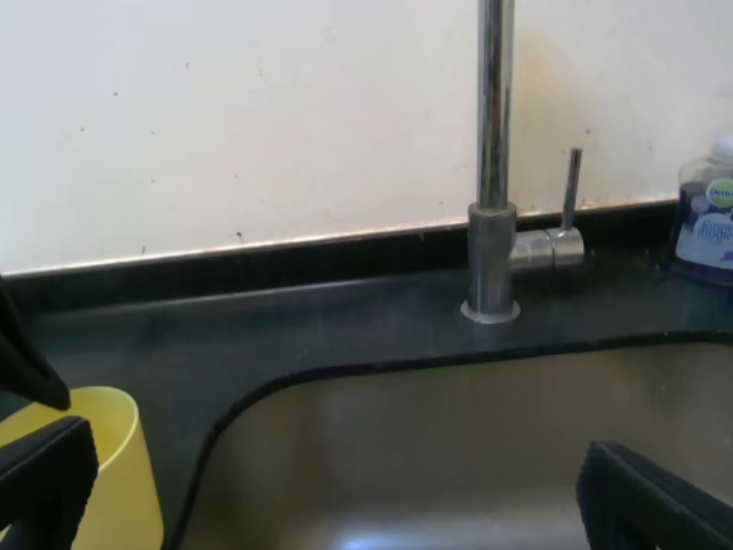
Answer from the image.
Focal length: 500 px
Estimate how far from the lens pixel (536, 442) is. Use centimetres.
Maybe 36.6 cm.

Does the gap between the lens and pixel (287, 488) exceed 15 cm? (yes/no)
Yes.

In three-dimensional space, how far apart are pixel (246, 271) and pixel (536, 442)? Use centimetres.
Somewhere around 29.2 cm.

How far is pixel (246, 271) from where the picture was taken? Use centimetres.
Its depth is about 48.0 cm.

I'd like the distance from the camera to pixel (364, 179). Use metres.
Maybe 0.468 m.

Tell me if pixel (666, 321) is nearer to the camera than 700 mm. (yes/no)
Yes.

